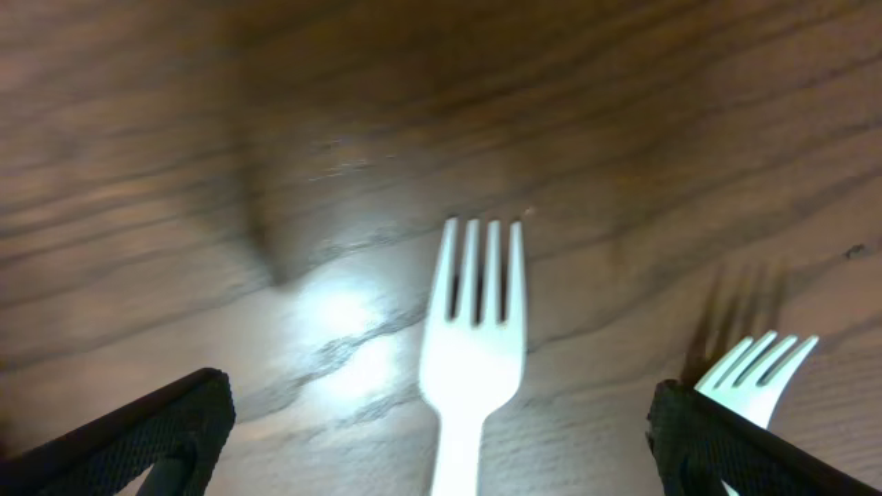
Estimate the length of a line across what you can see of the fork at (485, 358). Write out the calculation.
True size ≈ 2.8 cm
Edges: (421, 355), (522, 361)
Apparent size = √((522 − 421)² + (361 − 355)²) = 101 px
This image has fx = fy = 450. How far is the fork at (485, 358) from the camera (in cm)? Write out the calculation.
Distance from the camera = focal length × true size / apparent size = 450 × 2.8 / 101 = 12.5 cm
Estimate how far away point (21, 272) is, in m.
0.114
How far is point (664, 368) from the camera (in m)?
0.126
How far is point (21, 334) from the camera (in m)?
0.121
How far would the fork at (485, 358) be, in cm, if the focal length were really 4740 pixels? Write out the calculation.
Distance from the camera = focal length × true size / apparent size = 4740 × 2.8 / 101 = 131.4 cm
